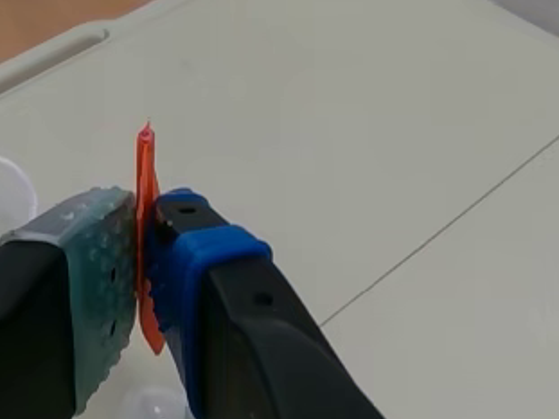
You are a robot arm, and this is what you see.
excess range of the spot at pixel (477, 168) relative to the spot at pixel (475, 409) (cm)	9
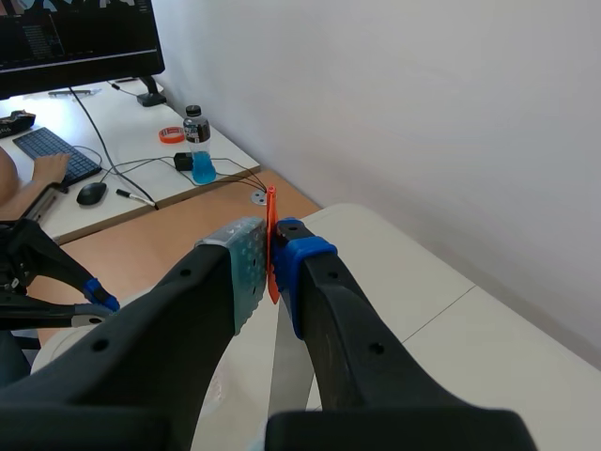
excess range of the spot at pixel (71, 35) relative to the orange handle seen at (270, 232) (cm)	100
